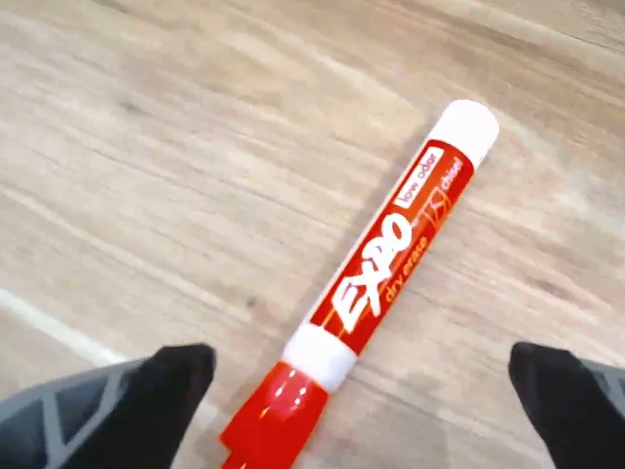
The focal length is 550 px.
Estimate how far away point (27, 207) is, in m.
0.161
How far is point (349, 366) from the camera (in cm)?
13.6
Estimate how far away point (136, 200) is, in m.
0.163
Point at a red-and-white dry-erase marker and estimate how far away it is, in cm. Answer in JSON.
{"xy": [267, 433], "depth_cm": 12.4}
